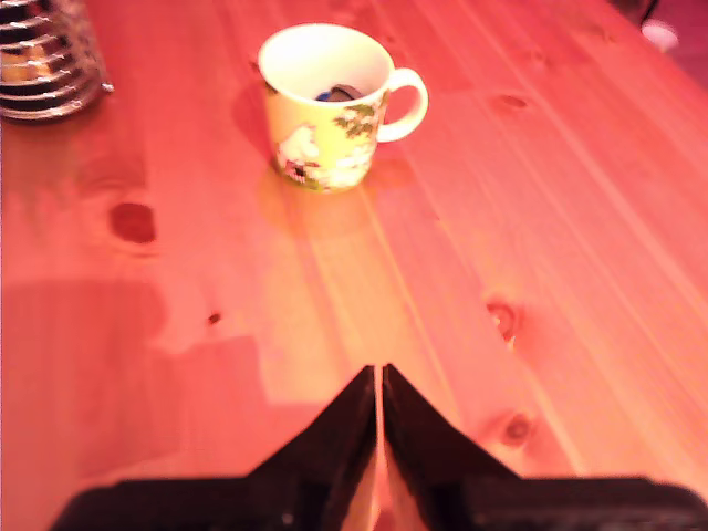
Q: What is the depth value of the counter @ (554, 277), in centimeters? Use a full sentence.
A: Seen from the camera, the counter @ (554, 277) lies at a depth of 32.7cm.
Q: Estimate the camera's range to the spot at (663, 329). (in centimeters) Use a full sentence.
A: From where the picture was taken, the spot at (663, 329) is about 31.1cm away.
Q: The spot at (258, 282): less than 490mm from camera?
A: Yes.
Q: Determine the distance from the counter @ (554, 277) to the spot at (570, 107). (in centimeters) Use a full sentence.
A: A straight line from the counter @ (554, 277) to the spot at (570, 107) would be 19.1cm long.
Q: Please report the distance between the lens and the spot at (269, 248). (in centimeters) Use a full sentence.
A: The z-distance from the camera to the spot at (269, 248) is 31.7cm.
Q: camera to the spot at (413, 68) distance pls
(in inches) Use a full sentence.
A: In this image, the depth of the spot at (413, 68) is roughly 17.7in.
